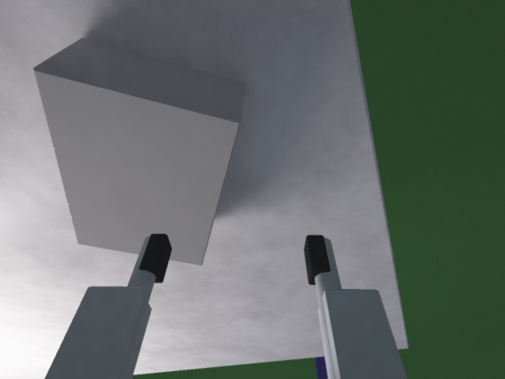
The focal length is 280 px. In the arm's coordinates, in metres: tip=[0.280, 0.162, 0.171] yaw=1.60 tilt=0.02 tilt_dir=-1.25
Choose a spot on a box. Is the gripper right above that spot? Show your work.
Box: pixel (139, 145)
Where the gripper would land: (247, 129)
Offset right in the picture ≈ -0.058 m
Offset up in the picture ≈ 0.020 m, ignoring height (the point only appears below the landing spot because of the viewpoint)
Picture right, in the arm's axes = (cos(yaw), sin(yaw)) = (cos(1.60), sin(1.60)) = (-0.029, 1.000)
Picture up, in the arm's axes = (-sin(yaw), cos(yaw)) = (-1.000, -0.029)
Move = offset right × picture right + offset up × picture up = -0.058 × (-0.029, 1.000) + 0.020 × (-1.000, -0.029) = (-0.018, -0.059) m
Goal = tip + move = (0.280, 0.162) + (-0.018, -0.059) = (0.262, 0.103) m
Distance to move = √((-0.018)² + (-0.059)²) = 0.062 m
Lined up (within 0.02 m)? 0.062 ≥ 0.02, so no
